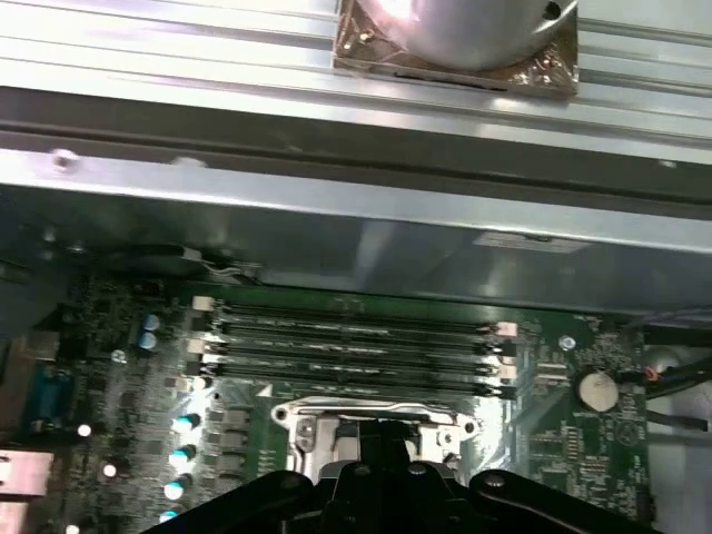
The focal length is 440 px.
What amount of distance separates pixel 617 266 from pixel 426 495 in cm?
10.0

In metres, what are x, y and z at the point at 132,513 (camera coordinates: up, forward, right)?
(-0.113, 0.203, -0.103)

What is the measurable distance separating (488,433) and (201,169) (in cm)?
19.7

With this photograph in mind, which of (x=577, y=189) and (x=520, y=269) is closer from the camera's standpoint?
(x=577, y=189)

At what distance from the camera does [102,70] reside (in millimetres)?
268

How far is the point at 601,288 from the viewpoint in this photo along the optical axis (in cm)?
18.2

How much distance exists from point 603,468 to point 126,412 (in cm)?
24.0

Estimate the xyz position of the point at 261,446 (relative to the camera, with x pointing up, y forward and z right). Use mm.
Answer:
(-85, 213, -44)

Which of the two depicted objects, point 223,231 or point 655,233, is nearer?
point 655,233

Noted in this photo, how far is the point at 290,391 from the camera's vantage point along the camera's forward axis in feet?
0.72

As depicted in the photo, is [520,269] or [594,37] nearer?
[520,269]

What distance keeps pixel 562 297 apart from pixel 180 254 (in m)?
0.17

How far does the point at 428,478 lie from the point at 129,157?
0.10m

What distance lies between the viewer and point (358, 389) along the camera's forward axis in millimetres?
220

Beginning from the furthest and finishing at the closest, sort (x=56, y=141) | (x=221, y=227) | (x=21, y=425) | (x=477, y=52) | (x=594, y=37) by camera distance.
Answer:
1. (x=594, y=37)
2. (x=477, y=52)
3. (x=21, y=425)
4. (x=221, y=227)
5. (x=56, y=141)

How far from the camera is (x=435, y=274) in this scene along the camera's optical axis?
179 mm

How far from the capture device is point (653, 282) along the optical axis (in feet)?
0.54

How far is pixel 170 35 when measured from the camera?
277 millimetres

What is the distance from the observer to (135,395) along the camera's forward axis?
0.700 feet

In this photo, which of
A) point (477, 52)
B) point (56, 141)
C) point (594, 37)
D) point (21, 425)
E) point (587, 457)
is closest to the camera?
point (56, 141)

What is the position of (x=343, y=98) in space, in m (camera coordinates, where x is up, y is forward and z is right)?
(0.109, 0.277, -0.006)

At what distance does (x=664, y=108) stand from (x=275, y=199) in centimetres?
31.8

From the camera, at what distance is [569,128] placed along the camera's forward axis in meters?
0.28
